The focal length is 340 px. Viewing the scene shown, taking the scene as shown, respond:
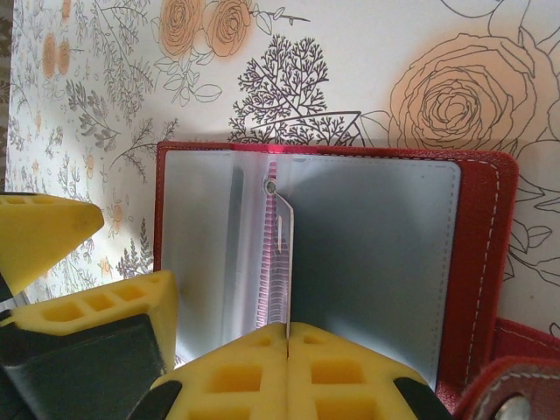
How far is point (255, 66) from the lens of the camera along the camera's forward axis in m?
0.14

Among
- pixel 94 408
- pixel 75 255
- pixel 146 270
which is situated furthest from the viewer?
pixel 75 255

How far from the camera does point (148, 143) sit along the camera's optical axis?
0.20 metres

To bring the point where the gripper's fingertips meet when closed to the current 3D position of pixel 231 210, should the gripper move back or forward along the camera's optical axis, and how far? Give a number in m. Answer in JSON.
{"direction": "forward", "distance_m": 0.042}

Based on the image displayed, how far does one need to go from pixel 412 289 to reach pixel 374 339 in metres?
0.02

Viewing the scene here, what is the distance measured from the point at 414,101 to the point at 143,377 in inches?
4.87

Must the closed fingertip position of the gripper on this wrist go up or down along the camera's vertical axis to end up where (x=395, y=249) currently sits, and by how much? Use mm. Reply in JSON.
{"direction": "up", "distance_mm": 24}

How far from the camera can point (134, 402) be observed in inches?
4.56

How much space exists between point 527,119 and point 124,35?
0.22 metres

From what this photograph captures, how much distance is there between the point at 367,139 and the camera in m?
0.11

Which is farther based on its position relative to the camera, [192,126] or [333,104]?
[192,126]

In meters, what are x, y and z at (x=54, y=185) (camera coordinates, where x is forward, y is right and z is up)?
(0.314, -0.211, 0.022)

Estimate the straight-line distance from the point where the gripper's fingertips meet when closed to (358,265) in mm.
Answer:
30

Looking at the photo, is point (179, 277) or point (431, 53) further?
point (179, 277)

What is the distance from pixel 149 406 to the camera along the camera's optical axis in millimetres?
56

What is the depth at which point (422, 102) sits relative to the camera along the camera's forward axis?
0.10m

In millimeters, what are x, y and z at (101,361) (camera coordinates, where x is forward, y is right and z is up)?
(100, -54, -45)

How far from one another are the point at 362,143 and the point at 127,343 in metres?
0.10

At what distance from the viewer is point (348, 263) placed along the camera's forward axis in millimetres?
105

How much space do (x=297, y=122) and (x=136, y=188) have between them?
12.8cm

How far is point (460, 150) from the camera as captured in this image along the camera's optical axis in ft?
0.29

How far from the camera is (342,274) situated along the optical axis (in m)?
0.11

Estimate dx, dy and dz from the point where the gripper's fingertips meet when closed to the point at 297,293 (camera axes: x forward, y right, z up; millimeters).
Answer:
(25, 4, 7)

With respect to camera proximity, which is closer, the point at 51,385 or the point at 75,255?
the point at 51,385

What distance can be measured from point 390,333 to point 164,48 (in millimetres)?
177

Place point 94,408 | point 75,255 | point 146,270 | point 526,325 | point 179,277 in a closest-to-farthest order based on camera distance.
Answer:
point 526,325 → point 94,408 → point 179,277 → point 146,270 → point 75,255

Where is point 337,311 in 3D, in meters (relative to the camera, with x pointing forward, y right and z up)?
(0.108, 0.017, -0.032)
